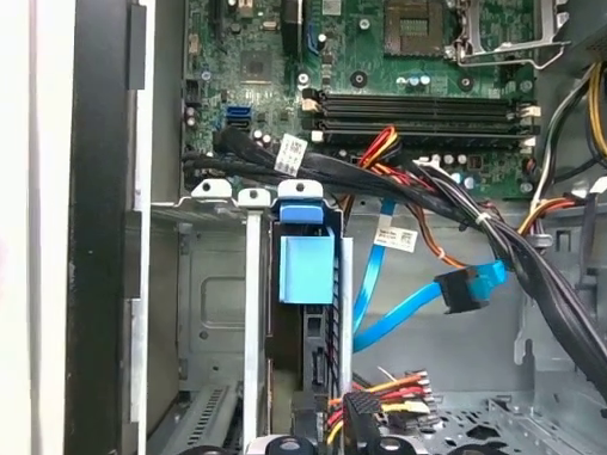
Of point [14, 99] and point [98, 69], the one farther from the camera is point [14, 99].
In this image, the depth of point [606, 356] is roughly 21.9cm.
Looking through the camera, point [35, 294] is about 33.6cm away.
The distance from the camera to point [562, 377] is 30.3cm.
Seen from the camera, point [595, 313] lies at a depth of 32.7cm.
